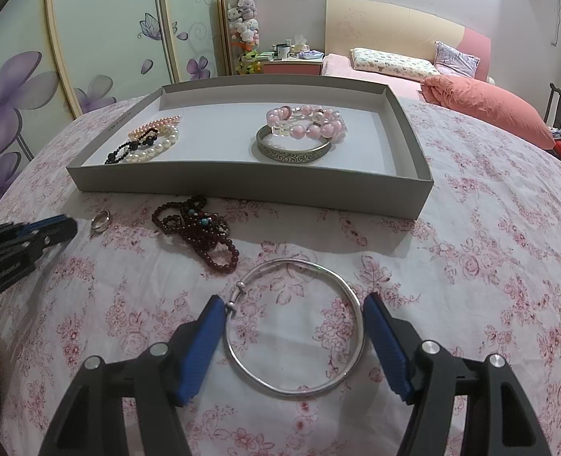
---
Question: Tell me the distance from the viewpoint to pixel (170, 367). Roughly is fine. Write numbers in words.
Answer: Sixty-four millimetres

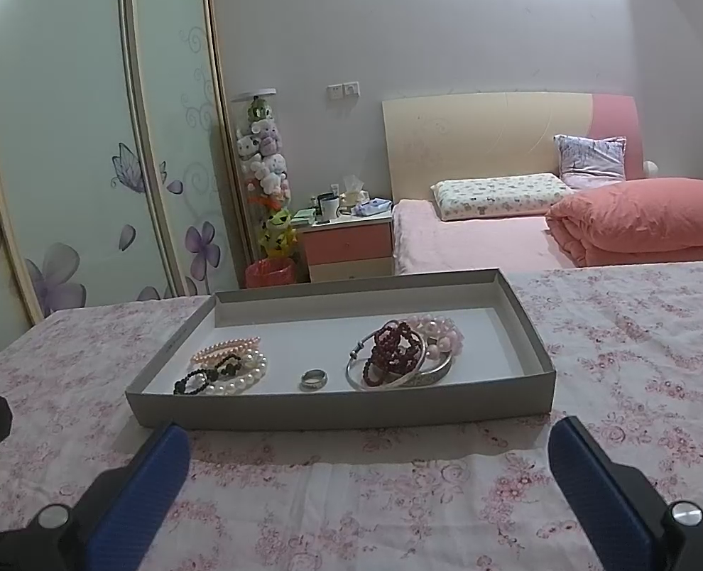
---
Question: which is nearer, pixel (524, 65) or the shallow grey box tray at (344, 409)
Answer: The shallow grey box tray at (344, 409)

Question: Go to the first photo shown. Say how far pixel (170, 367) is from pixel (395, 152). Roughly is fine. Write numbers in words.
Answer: Two hundred twenty-seven millimetres

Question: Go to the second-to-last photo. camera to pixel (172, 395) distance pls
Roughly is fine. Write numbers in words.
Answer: Fifty-five millimetres

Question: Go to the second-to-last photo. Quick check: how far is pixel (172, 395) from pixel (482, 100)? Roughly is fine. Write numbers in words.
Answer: One thousand three hundred three millimetres

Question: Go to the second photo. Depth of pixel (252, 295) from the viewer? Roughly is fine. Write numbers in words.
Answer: Four hundred ninety-five millimetres

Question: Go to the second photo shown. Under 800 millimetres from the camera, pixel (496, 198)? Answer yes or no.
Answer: No

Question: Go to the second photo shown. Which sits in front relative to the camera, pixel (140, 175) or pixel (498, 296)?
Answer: Pixel (498, 296)

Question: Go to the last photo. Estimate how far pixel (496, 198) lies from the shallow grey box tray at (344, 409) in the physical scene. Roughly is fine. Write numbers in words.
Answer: One thousand seven hundred seventy-four millimetres

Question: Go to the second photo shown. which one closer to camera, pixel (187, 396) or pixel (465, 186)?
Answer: Pixel (187, 396)

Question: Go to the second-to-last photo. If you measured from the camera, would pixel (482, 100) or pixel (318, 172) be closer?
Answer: Pixel (318, 172)

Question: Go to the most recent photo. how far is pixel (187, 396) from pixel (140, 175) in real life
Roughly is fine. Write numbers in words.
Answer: One thousand five hundred sixteen millimetres

